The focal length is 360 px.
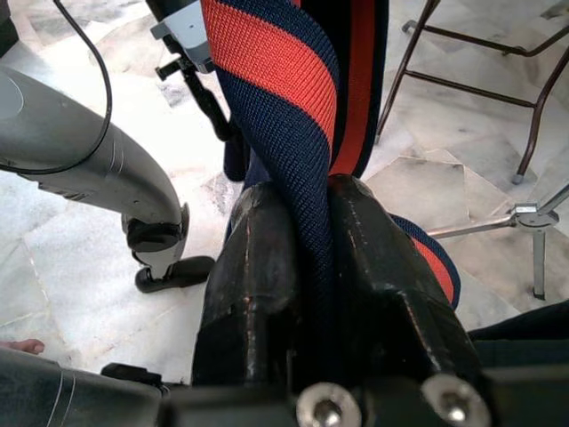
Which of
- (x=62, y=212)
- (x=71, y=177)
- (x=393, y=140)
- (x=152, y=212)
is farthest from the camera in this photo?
(x=393, y=140)

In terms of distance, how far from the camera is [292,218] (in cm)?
6.9

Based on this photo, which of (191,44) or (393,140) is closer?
(191,44)

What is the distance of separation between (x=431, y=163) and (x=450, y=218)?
188 millimetres

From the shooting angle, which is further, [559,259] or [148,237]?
[559,259]

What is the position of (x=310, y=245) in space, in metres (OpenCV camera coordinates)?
(0.005, 0.007, 0.067)

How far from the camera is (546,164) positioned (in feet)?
3.702

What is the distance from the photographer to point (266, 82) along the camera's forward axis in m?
0.068

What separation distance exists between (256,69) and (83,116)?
354 millimetres

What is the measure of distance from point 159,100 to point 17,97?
2.840 ft

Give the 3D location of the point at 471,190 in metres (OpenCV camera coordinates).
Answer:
(0.557, -0.055, 1.059)

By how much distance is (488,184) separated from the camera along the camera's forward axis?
3.522ft

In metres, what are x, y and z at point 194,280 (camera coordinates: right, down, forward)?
(-0.218, 0.172, 0.861)

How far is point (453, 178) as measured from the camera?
107.4 cm

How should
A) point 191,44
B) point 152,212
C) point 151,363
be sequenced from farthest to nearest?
1. point 151,363
2. point 152,212
3. point 191,44

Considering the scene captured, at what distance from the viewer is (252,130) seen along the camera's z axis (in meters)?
0.071

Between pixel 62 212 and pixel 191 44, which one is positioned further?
pixel 62 212

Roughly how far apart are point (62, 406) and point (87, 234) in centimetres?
71.6

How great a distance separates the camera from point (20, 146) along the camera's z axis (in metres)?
0.311

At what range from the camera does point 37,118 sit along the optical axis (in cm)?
31.7

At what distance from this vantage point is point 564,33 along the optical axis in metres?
1.001

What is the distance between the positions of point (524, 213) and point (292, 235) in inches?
31.85
